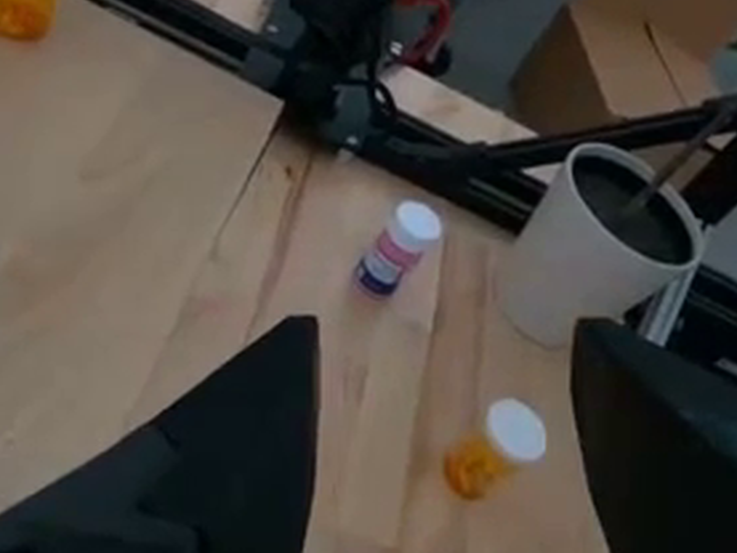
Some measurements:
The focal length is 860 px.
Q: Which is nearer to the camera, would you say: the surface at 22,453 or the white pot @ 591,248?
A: The surface at 22,453.
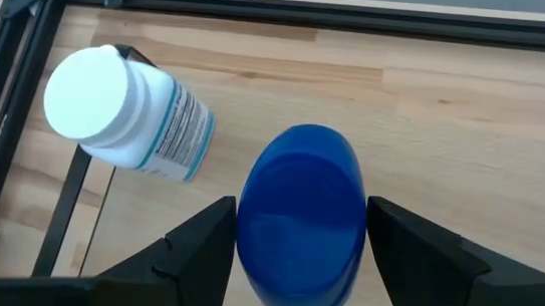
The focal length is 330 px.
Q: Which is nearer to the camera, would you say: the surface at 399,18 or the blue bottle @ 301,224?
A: The blue bottle @ 301,224.
